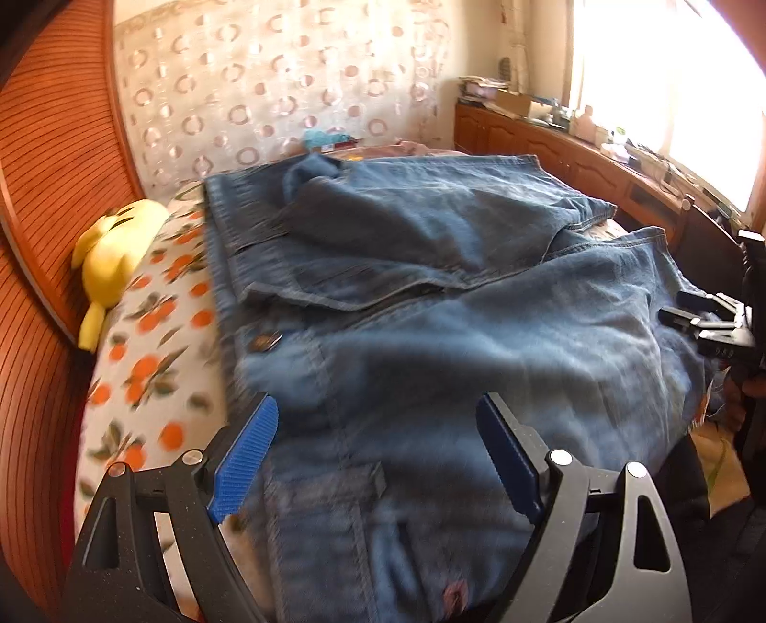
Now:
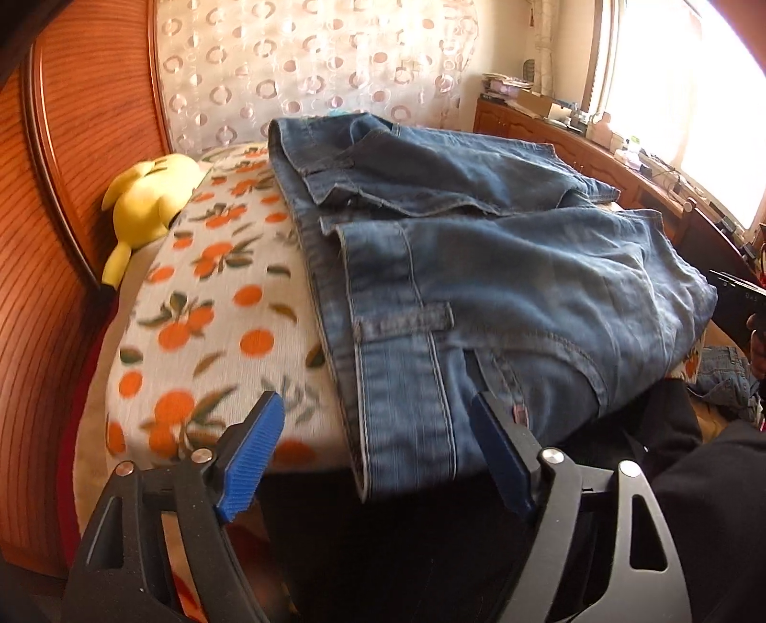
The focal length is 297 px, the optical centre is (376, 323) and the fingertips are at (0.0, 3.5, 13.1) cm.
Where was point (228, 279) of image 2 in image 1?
[154, 410]
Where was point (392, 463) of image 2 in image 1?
out of view
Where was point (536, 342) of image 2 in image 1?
[487, 510]
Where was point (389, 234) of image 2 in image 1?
[299, 375]
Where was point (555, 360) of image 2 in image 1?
[509, 530]
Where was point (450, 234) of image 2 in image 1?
[383, 360]
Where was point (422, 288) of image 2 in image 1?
[347, 441]
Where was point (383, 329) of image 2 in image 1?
[298, 502]
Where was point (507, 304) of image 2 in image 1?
[455, 460]
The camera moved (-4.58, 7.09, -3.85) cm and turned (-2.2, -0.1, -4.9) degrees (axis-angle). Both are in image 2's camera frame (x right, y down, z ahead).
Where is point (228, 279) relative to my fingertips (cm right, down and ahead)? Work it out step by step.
In image 1: (154, 410)
Lens distortion: too large to triangulate
Estimated depth ≈ 18.9 cm
Right of the camera ≈ -10.5 cm
Down from the camera ≈ -3.1 cm
Offset = (right, down, depth) − fingertips = (-10.5, -3.1, 18.9) − (0.0, 3.5, 13.1) = (-10.5, -6.6, 5.8) cm
Would closing now pinch that exact spot? no
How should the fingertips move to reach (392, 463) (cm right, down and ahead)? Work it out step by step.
In image 1: out of view, so can't triangulate
Estimated depth ≈ 12.1 cm
Right of the camera ≈ 0.7 cm
Down from the camera ≈ 6.2 cm
Offset = (right, down, depth) − fingertips = (0.7, 6.2, 12.1) − (0.0, 3.5, 13.1) = (0.7, 2.7, -1.0) cm
Would closing now pinch that exact spot? no
